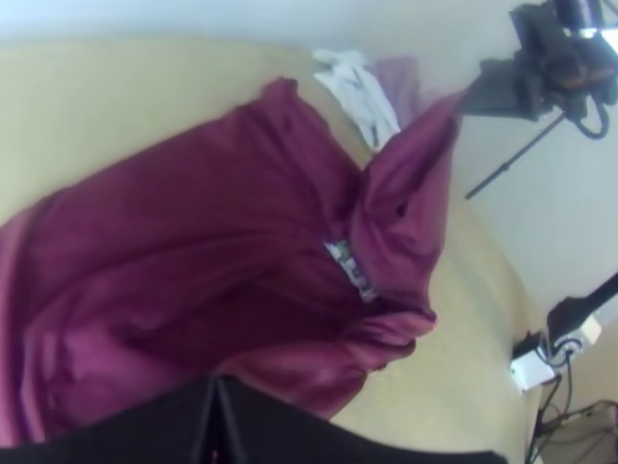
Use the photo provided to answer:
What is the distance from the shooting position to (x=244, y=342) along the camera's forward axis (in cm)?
31.1

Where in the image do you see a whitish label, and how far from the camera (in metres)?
(351, 270), 0.438 metres

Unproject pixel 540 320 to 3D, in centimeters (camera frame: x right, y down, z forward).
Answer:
(50.7, 16.9, 81.4)

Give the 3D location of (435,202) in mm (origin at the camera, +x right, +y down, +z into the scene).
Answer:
(113, -28, 369)

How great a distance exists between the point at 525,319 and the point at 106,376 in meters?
0.762

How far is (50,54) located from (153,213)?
9.45 inches

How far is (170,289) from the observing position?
286 millimetres

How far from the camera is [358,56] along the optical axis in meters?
0.814

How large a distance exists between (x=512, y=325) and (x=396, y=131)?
38.6cm

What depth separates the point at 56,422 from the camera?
0.184m

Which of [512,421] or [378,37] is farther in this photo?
[378,37]

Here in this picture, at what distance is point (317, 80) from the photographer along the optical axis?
29.00 inches

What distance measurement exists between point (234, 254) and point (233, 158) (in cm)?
12.6

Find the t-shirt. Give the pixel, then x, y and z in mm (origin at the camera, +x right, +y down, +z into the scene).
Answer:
[168, 243], at (-104, 8, 307)

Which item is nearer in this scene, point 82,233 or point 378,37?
point 82,233

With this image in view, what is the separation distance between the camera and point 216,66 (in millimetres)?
550

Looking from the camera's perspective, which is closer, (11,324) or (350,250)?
(11,324)

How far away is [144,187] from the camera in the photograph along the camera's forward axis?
0.329 meters

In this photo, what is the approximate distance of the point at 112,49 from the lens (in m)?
0.438
